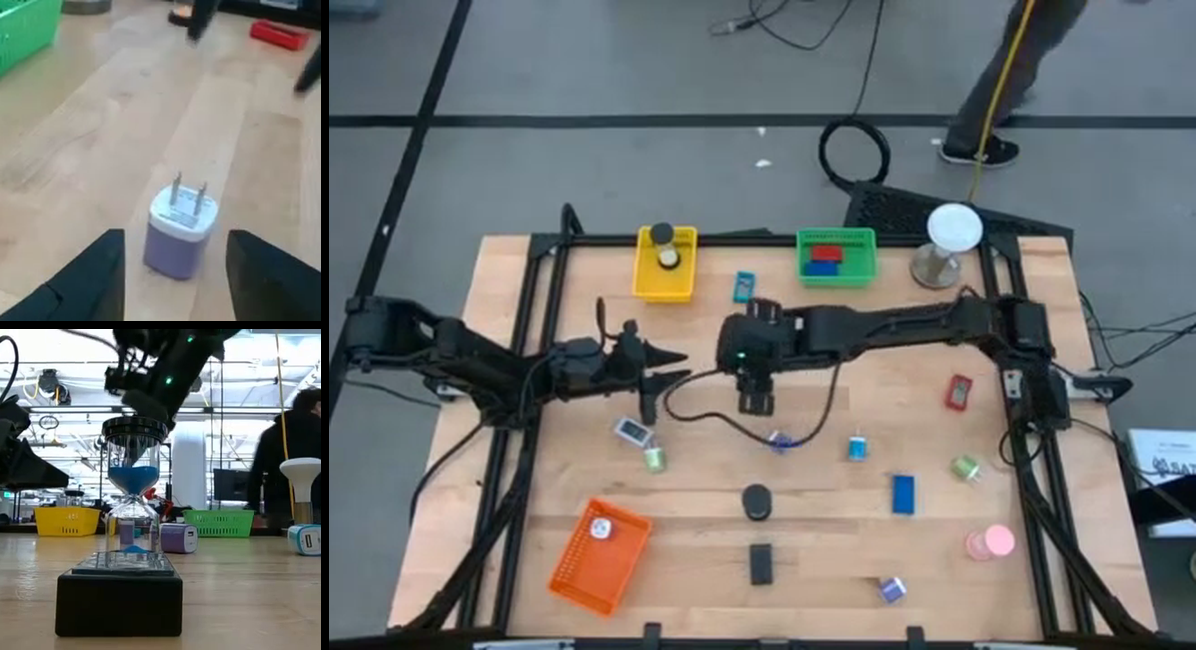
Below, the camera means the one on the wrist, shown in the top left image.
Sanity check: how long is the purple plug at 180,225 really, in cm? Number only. 4.4
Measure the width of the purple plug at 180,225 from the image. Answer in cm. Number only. 2.8
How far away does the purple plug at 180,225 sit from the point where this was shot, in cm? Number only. 19.8
